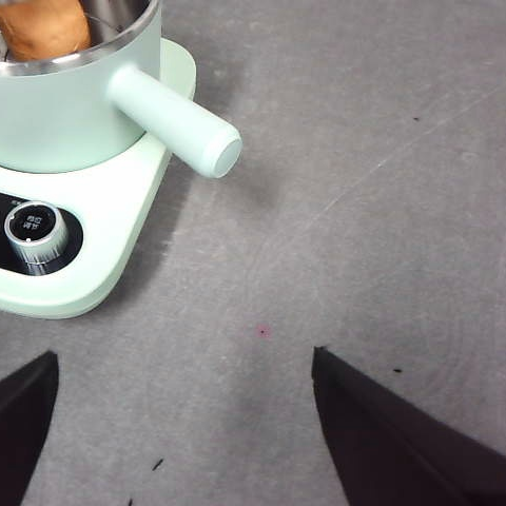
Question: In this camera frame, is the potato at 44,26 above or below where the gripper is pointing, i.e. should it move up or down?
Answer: up

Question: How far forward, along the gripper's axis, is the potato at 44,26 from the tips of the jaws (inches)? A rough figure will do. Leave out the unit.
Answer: 9

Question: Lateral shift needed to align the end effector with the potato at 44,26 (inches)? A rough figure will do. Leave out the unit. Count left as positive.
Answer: 3

